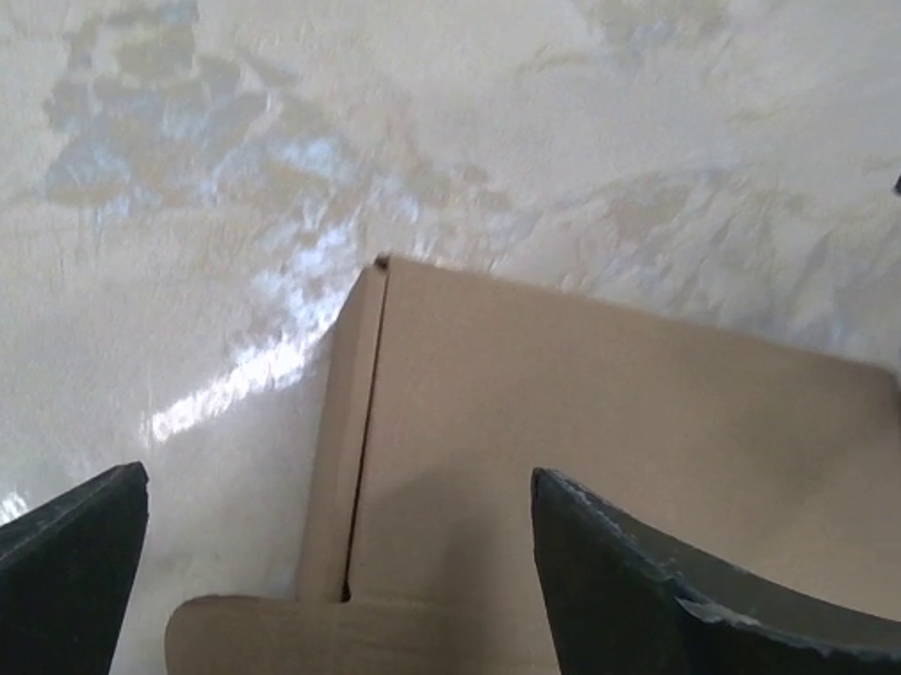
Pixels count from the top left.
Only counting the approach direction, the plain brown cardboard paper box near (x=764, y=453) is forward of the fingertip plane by 1.3 inches.
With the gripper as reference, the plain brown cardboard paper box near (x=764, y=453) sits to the right.
